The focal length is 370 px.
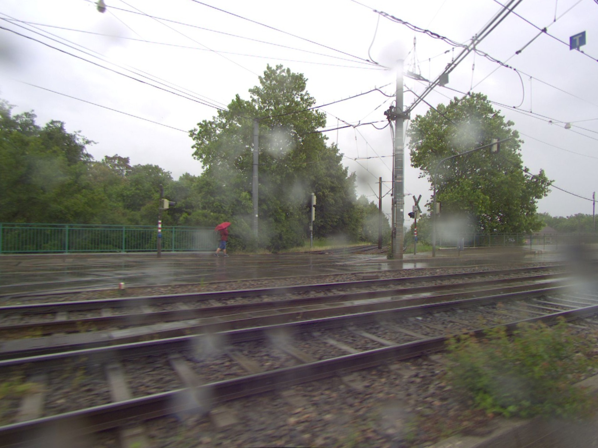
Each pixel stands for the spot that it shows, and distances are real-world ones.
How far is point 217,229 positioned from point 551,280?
14423 mm

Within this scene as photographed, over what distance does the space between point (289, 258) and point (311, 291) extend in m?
19.3

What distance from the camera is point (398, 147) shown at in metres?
20.4

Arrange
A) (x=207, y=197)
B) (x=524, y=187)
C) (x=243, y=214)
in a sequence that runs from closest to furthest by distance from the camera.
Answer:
(x=207, y=197)
(x=243, y=214)
(x=524, y=187)

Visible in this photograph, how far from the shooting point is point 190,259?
20.4 meters

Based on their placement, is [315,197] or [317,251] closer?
[317,251]

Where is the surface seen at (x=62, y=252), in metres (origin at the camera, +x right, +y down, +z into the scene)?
(-10.79, 1.24, 16.40)

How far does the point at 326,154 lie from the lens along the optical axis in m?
39.6

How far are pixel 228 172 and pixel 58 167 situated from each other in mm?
9777

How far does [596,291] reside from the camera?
31.3ft

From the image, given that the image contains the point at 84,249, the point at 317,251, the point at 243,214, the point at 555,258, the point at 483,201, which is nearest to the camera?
the point at 84,249

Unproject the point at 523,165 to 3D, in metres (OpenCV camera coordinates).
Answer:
(18.92, -4.71, 31.71)

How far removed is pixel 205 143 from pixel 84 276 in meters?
12.1

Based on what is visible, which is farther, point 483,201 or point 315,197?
point 315,197

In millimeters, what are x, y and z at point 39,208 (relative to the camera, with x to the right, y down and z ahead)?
(-12589, -702, 17440)

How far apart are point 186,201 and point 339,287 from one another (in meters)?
16.5

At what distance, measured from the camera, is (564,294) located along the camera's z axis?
29.7 feet

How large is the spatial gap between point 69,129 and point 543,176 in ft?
152

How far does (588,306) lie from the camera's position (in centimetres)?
696

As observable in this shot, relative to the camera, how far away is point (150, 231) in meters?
19.5

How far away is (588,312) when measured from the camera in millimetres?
6866

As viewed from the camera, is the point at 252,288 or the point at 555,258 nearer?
the point at 252,288

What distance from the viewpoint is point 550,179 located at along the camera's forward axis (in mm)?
33787
